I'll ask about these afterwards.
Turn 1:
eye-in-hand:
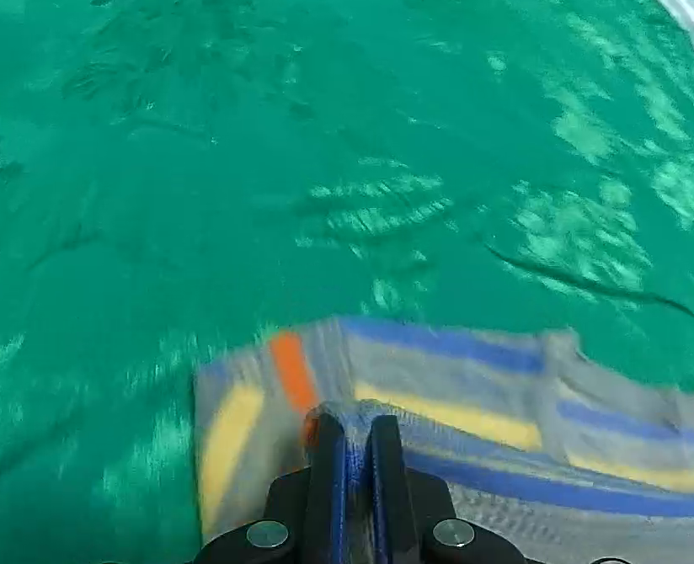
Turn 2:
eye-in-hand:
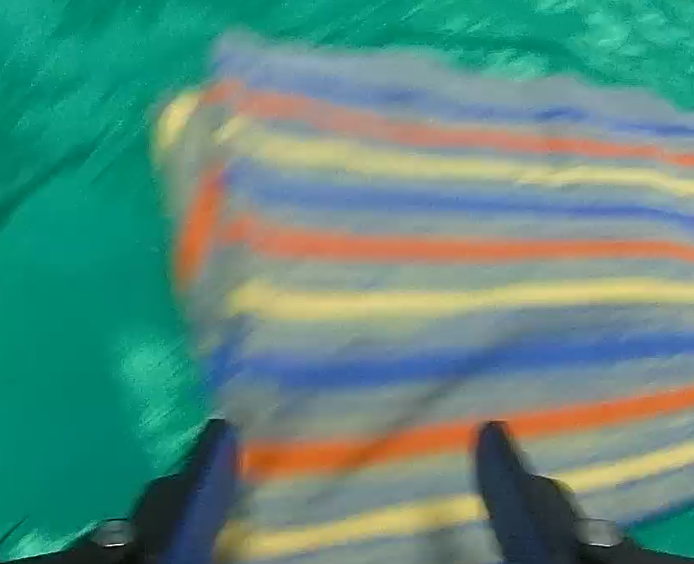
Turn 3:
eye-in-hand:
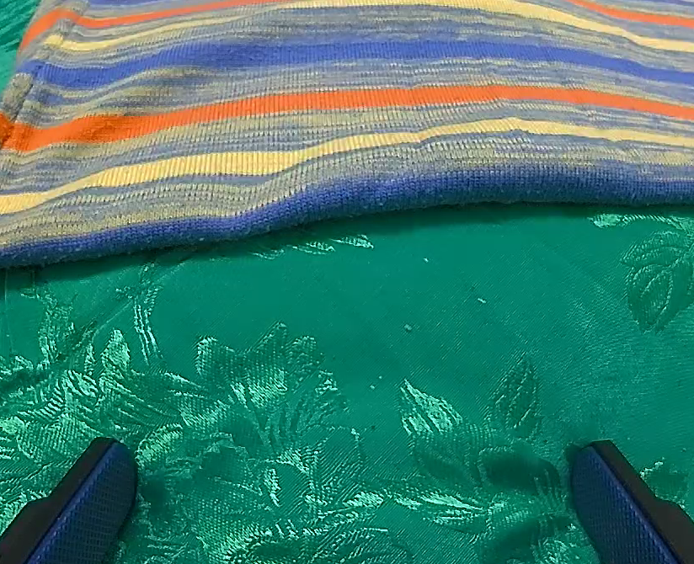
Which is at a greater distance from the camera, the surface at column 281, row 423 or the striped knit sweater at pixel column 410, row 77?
the striped knit sweater at pixel column 410, row 77
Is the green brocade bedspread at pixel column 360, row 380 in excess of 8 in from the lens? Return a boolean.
false
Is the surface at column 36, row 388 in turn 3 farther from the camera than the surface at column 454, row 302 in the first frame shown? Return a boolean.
false
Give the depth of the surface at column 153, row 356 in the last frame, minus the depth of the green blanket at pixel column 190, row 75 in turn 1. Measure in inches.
-3.3 in
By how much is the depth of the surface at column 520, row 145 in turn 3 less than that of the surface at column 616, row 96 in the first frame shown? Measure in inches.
8.7 in
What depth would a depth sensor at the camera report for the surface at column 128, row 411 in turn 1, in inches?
about 5.0 in
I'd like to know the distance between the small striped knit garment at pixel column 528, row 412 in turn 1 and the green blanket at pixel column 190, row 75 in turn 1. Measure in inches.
about 7.2 in
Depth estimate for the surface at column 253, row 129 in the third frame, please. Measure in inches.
about 5.6 in
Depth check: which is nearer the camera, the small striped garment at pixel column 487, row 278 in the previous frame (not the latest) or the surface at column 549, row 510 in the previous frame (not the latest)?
the surface at column 549, row 510 in the previous frame (not the latest)
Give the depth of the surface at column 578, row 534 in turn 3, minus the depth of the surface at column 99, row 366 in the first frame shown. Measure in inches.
-1.6 in
